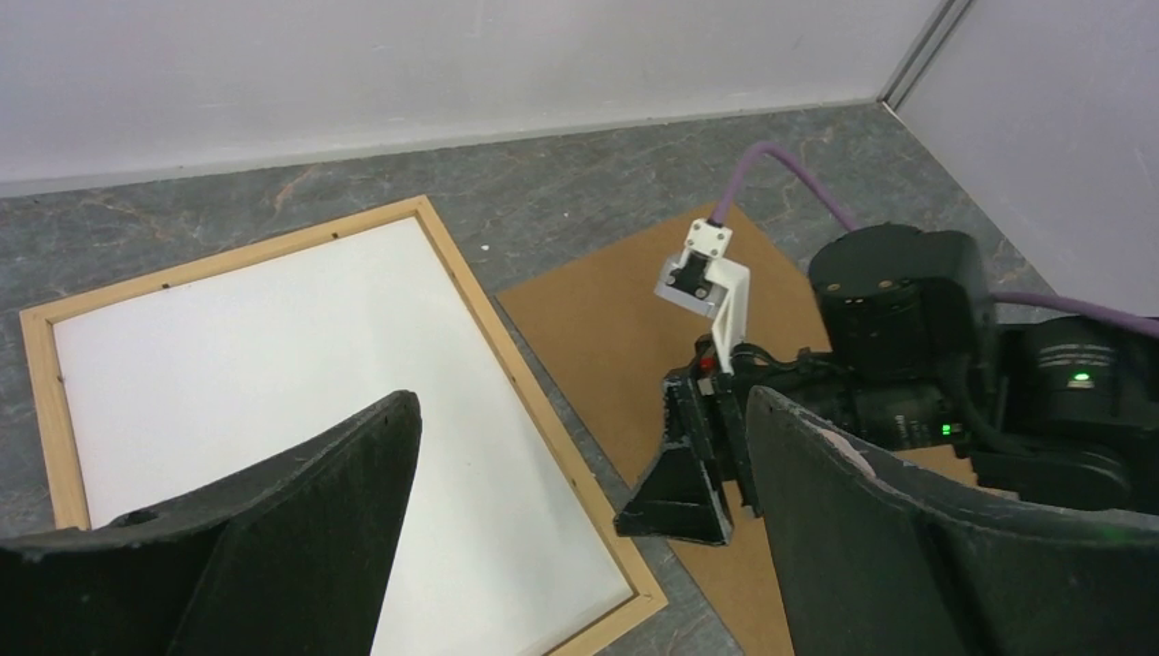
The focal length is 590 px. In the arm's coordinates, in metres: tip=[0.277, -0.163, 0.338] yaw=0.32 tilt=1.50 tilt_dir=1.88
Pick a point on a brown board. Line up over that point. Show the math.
Brown board: at (610, 335)
Going straight down, the gripper lands at: (509, 621)
Offset right in the picture ~ 0.076 m
Offset up in the picture ~ 0.246 m
Picture right, in the arm's axes = (cos(yaw), sin(yaw)) = (cos(0.32), sin(0.32)) = (0.949, 0.315)
Picture up, in the arm's axes = (-sin(yaw), cos(yaw)) = (-0.315, 0.949)
Move = offset right * picture right + offset up * picture up = 0.076 * (0.949, 0.315) + 0.246 * (-0.315, 0.949) = (-0.005, 0.257) m
Goal = tip + move = (0.277, -0.163) + (-0.005, 0.257) = (0.272, 0.094) m
Distance to move = sqrt((-0.005)**2 + 0.257**2) = 0.257 m
Lined up already (within 0.02 m)? 0.257 >= 0.02, so no
